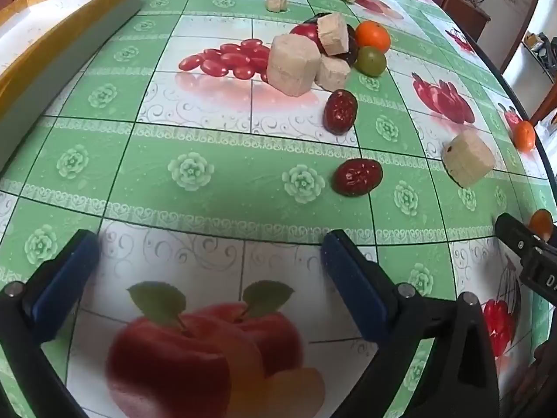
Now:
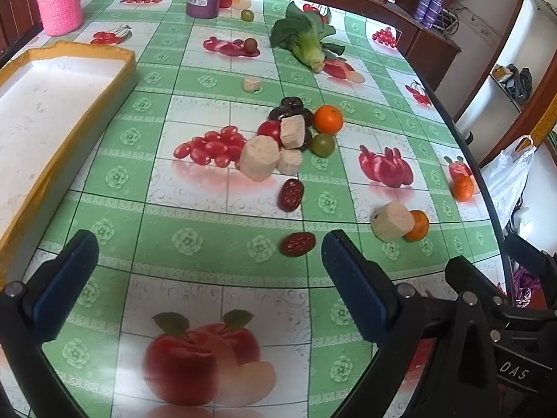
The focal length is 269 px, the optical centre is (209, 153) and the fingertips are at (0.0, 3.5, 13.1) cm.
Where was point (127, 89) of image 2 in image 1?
[126, 11]
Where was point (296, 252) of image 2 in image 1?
[358, 185]
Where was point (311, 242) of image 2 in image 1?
[377, 173]
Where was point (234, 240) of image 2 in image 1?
[263, 169]
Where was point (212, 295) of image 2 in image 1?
[227, 255]
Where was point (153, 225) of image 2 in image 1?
[143, 149]
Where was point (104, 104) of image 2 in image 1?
[91, 16]
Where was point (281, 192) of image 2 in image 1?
[327, 108]
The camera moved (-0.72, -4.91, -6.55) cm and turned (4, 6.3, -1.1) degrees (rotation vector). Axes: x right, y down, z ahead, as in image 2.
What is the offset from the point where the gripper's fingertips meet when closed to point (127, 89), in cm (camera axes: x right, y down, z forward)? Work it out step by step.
Match in image 1: (126, 11)
Lens distortion: too large to triangulate
Estimated depth: about 28.2 cm
Right of the camera: about -9.1 cm
Down from the camera: about -7.2 cm
Offset = (right, down, depth) - fingertips = (-9.1, -7.2, 28.2) - (0.0, 3.5, 13.1) = (-9.1, -10.7, 15.1) cm
Would closing now pinch that exact spot? no
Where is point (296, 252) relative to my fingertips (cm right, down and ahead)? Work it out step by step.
Match in image 1: (358, 185)
Lens distortion: too large to triangulate
Estimated depth: about 18.8 cm
Right of the camera: about 6.6 cm
Down from the camera: about 7.5 cm
Offset = (right, down, depth) - fingertips = (6.6, 7.5, 18.8) - (0.0, 3.5, 13.1) = (6.6, 4.0, 5.7) cm
Would closing now pinch that exact spot? no
